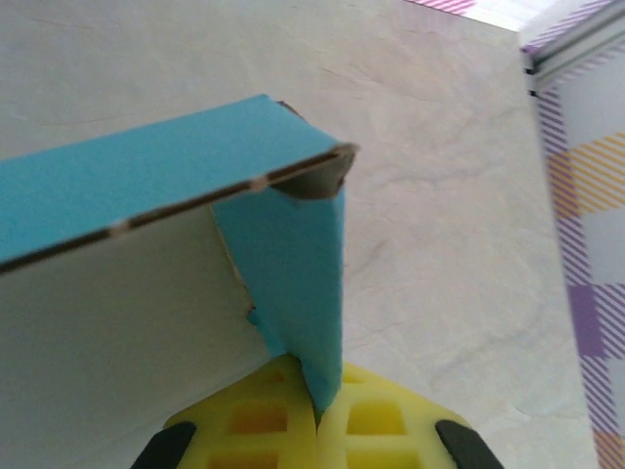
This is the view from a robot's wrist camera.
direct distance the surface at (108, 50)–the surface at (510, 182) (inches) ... 15.4
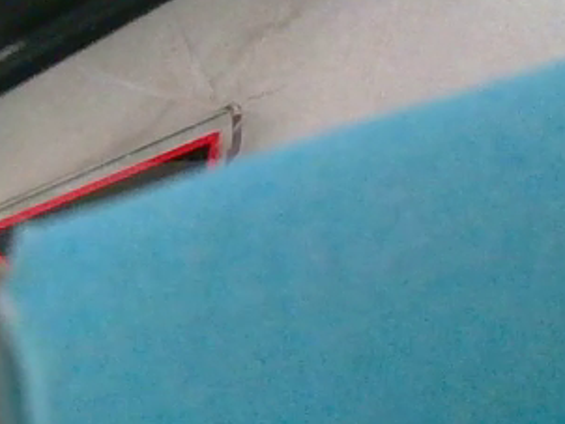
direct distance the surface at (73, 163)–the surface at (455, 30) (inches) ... 3.5
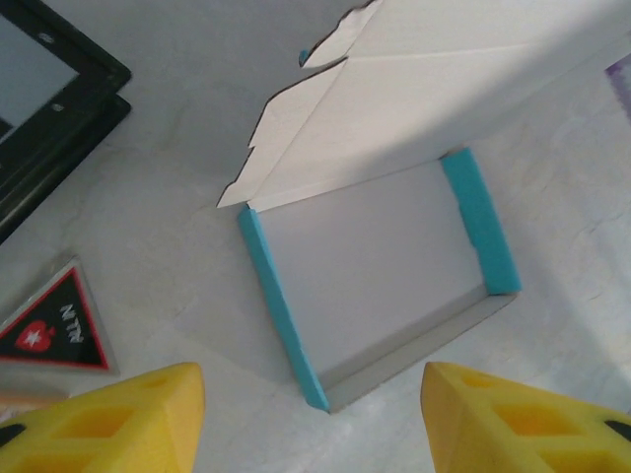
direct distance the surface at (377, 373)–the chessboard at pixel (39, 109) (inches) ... 9.9
